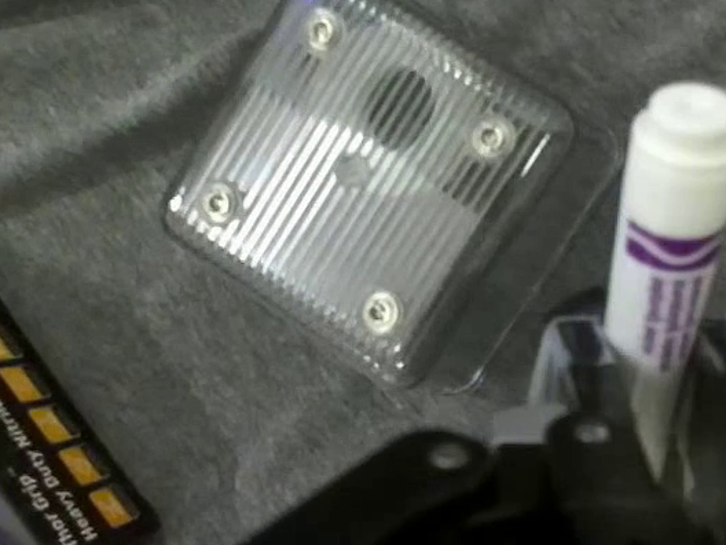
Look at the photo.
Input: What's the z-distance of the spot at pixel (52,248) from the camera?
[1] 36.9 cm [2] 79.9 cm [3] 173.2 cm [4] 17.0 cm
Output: 1
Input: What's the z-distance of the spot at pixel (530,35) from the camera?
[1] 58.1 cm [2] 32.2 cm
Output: 2
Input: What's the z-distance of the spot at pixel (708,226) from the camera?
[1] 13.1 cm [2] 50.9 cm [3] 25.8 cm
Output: 1
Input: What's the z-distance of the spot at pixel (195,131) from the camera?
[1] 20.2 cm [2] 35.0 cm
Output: 2
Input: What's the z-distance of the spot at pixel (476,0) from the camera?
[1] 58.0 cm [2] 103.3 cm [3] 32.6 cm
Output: 3
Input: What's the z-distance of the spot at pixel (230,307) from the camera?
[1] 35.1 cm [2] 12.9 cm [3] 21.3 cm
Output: 1
